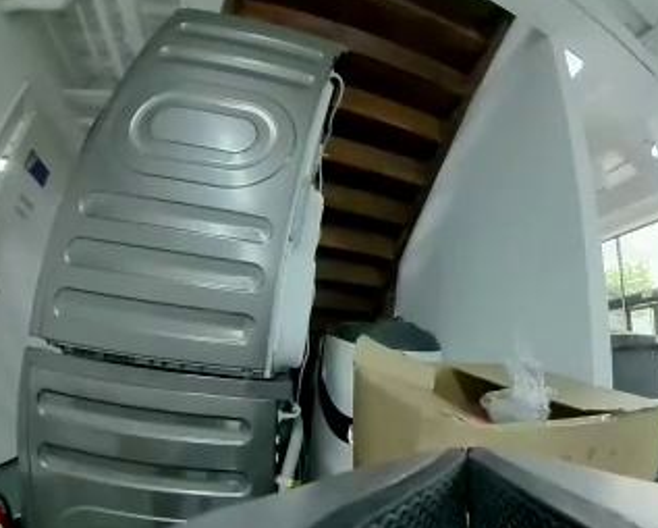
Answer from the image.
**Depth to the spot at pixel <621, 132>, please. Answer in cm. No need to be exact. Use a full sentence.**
From the lens, the spot at pixel <621, 132> is about 131 cm away.

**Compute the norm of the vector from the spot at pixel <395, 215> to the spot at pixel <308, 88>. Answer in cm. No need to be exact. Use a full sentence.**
Measured point to point, the spot at pixel <395, 215> and the spot at pixel <308, 88> are 126 cm apart.

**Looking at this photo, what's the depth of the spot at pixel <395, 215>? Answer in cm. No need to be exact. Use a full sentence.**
The range from the camera to the spot at pixel <395, 215> is 192 cm.

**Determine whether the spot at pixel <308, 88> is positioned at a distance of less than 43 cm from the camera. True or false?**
false

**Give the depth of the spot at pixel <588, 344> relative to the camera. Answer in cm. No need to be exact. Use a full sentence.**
The z-distance from the camera to the spot at pixel <588, 344> is 64 cm.

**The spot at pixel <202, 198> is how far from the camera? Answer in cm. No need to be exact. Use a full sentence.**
The camera sees the spot at pixel <202, 198> at a depth of 64 cm.

